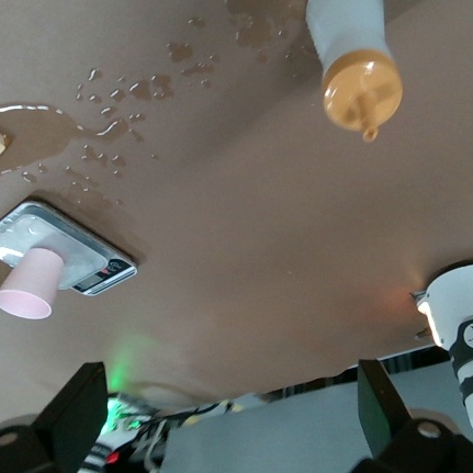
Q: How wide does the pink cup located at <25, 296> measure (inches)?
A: Probably around 2.6 in.
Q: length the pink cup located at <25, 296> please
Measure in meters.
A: It's 0.101 m long.
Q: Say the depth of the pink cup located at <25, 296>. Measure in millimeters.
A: 582 mm from the camera.
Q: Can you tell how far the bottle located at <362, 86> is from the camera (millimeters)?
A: I'd estimate 281 mm.
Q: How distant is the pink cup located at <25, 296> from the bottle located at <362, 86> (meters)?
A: It comes to 0.534 m.
